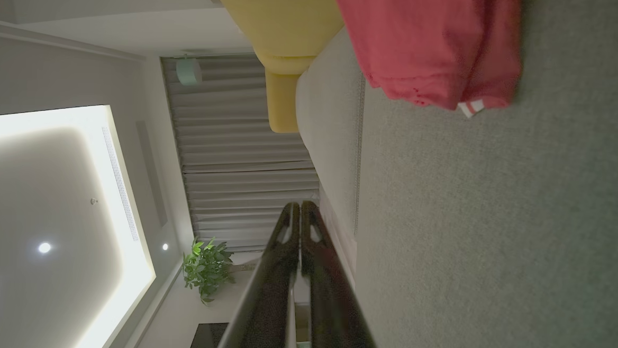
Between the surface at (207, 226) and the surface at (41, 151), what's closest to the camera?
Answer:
surface at (41, 151)
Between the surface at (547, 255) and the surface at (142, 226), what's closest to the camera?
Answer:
surface at (547, 255)
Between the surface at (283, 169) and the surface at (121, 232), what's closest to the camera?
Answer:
surface at (121, 232)
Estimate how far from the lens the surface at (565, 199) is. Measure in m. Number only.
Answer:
0.11
